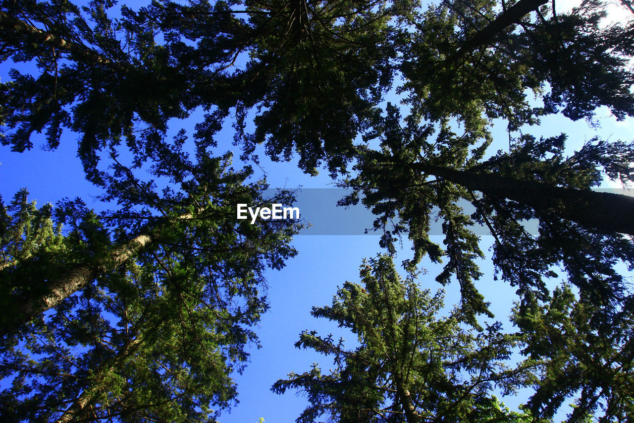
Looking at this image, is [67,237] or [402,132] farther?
[402,132]

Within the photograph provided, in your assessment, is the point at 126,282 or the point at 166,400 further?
the point at 166,400

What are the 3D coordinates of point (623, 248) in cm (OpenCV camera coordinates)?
(512, 61, 455)

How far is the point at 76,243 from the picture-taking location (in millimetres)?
4148

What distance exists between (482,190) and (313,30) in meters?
7.78

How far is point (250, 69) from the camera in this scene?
8180mm

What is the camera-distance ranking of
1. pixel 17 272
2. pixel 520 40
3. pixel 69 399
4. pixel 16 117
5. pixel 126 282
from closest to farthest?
pixel 17 272 < pixel 126 282 < pixel 16 117 < pixel 69 399 < pixel 520 40

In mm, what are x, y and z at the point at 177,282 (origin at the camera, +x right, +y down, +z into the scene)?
(-2807, 1436, 5477)

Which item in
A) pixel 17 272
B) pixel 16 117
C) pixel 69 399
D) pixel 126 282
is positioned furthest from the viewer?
pixel 69 399

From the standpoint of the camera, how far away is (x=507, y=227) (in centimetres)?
732

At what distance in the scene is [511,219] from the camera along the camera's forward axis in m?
7.18

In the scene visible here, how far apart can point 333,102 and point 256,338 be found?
680cm

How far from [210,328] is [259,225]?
2.90 metres

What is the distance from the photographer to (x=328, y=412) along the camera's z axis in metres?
6.53

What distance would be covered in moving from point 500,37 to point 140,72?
890cm

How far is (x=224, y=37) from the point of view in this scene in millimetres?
7516

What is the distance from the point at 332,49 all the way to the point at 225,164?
195 inches

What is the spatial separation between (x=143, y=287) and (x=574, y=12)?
10.9m

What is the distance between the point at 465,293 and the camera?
742 centimetres

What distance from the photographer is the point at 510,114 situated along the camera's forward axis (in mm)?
7984

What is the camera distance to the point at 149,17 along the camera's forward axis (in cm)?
621

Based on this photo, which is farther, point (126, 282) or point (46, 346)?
point (46, 346)

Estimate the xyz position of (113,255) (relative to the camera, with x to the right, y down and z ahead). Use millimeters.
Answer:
(-3453, 738, 4609)
